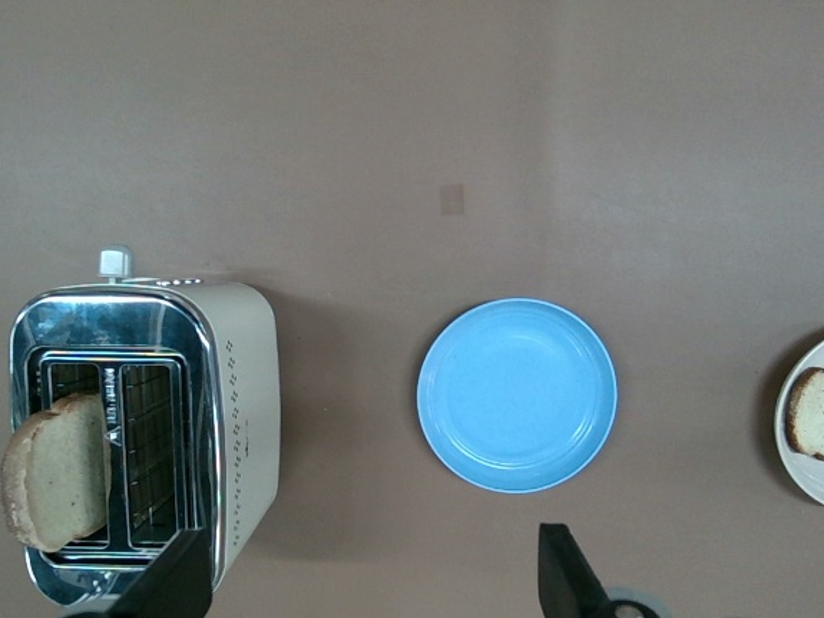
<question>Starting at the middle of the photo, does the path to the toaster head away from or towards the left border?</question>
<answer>towards</answer>
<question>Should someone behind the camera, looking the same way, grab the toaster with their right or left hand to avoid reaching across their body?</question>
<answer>left</answer>
